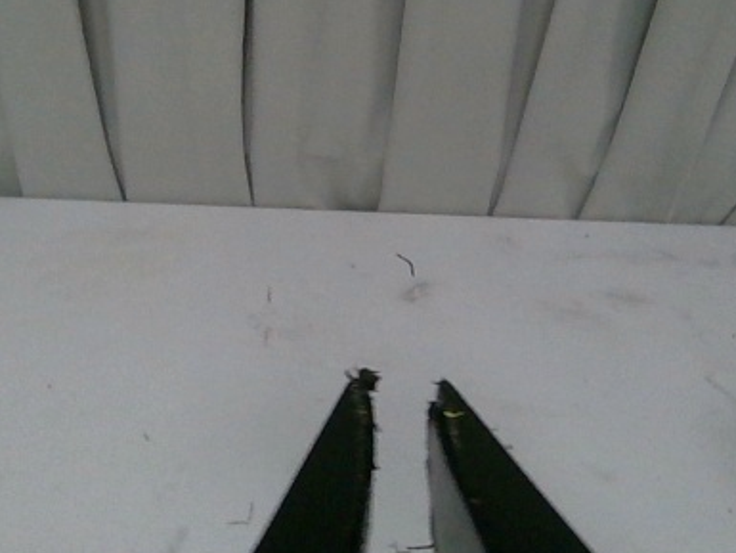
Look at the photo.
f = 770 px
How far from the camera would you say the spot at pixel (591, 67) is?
63.0 cm

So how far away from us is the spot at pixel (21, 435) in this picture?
47.6 cm

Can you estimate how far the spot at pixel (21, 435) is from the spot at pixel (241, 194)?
30.8 cm

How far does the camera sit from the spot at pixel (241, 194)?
70.6 cm

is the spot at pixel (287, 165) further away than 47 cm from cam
yep

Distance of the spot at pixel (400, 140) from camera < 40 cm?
nope

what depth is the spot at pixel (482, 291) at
64.1 cm

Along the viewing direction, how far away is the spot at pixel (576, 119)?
66.2 cm

